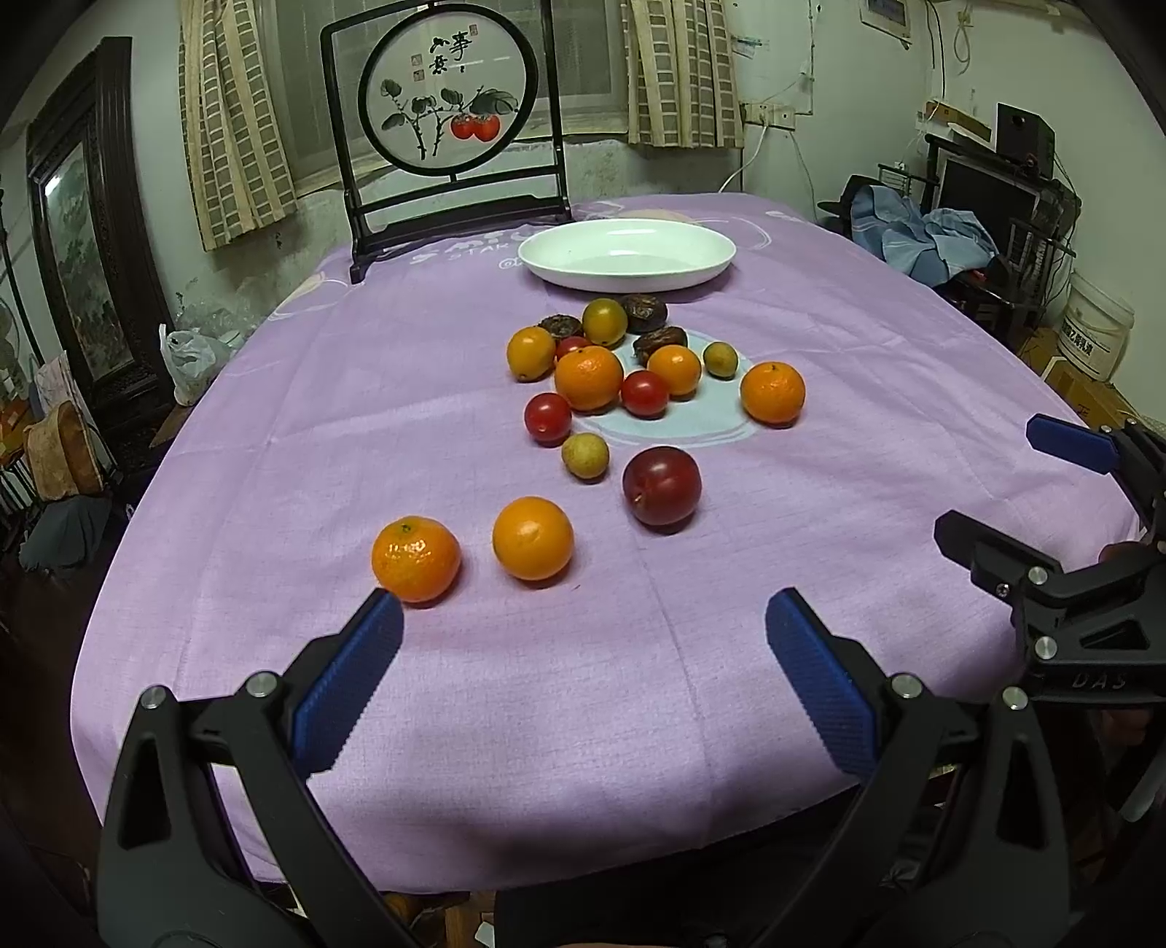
1. Range to the dark red plum near (661, 486)?
A. 57 centimetres
B. 12 centimetres
C. 20 centimetres
D. 34 centimetres
C
2. checking depth order, the white oval dish near (627, 255) or the small yellowish fruit near (584, 456) nearer the camera?
A. the white oval dish
B. the small yellowish fruit
B
3. Is it the worktop near (305, 452) or the dark-framed round screen near (447, 94) that's closer to the camera?
A. the worktop
B. the dark-framed round screen
A
